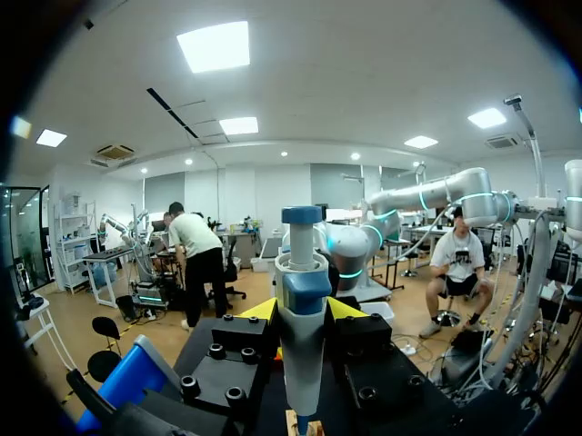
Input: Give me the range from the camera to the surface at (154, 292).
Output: 184.0 cm, roughly.
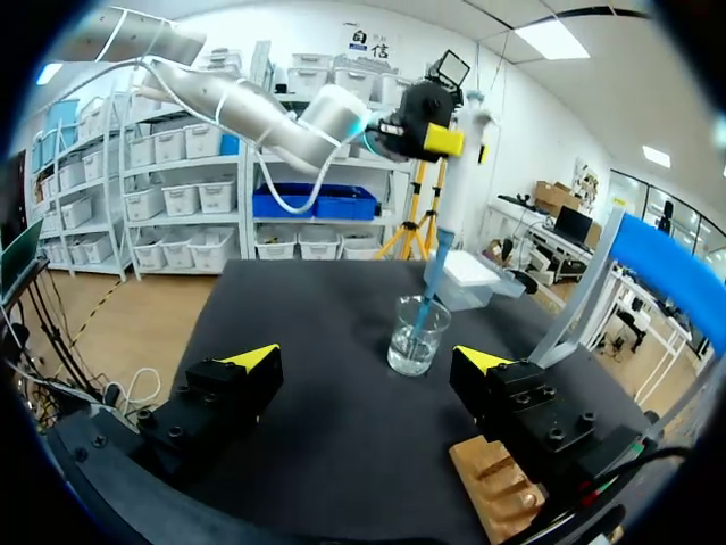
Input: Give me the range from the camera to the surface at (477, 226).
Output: 255.6 cm, roughly.
